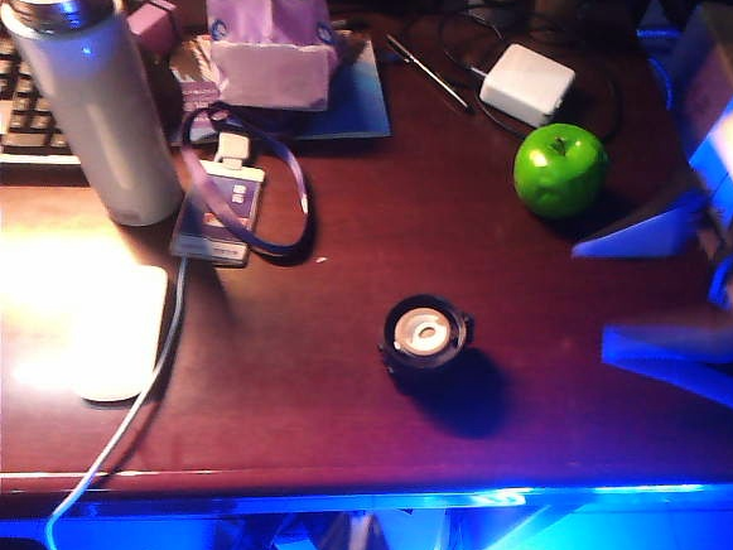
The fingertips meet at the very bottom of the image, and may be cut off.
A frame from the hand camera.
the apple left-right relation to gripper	Right
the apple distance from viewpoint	0.49 meters
